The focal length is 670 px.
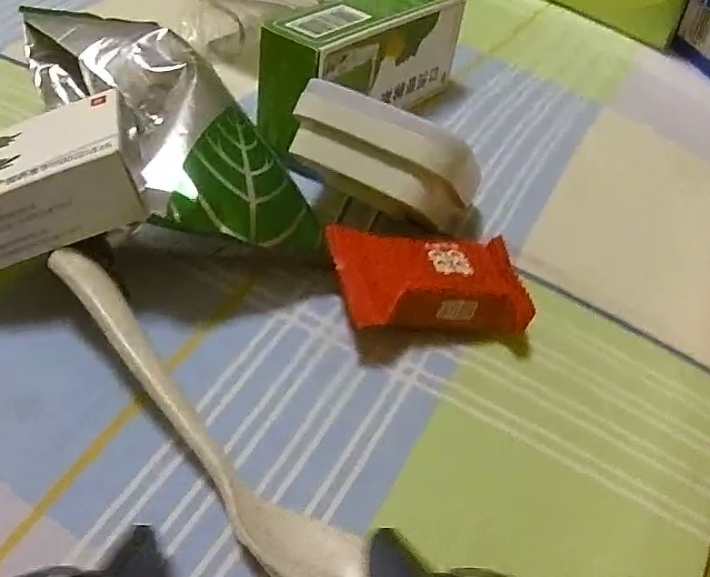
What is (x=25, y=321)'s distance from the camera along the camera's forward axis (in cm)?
20.0

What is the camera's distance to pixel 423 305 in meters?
0.211

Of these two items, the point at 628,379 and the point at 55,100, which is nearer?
the point at 628,379

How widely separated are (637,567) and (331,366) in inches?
4.43

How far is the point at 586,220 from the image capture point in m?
0.288

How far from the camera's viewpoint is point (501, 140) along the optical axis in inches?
12.57

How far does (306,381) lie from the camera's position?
20.4 centimetres

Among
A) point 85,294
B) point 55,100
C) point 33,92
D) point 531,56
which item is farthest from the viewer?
point 531,56

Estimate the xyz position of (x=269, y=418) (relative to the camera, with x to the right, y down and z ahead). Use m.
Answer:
(-0.024, 0.037, 0.192)

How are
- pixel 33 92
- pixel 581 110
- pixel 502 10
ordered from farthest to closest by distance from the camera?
pixel 502 10, pixel 581 110, pixel 33 92

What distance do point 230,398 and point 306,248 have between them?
0.060 m

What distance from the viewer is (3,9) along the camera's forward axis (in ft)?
1.191

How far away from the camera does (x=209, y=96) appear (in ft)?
0.759

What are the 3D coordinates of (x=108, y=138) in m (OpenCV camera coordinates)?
(-0.066, -0.043, 0.176)

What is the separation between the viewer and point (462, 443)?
198 mm

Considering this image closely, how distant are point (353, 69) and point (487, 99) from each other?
108 mm

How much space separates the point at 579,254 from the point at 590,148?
0.089 m

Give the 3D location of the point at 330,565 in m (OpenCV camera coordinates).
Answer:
(-0.004, 0.060, 0.141)

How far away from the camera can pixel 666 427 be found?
0.216 meters

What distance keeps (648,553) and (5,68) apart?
14.08 inches

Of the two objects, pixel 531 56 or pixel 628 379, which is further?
pixel 531 56

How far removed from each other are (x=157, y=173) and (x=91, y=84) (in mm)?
77
